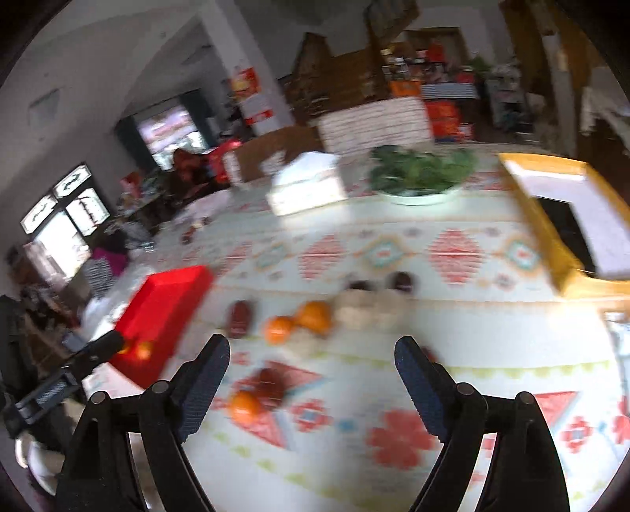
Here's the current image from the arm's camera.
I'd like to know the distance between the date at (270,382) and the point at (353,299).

10.8cm.

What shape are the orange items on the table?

Round

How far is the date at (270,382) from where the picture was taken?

19.9cm.

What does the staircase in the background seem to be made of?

Brown wood

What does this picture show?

A robot gripper's two dark fingers face a patterned table with small orange, dark red and pale items, a red tray, a tissue box, a bowl of greens and a yellow-rimmed tray, in a cluttered room.

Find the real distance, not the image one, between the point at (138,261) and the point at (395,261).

89.4cm.

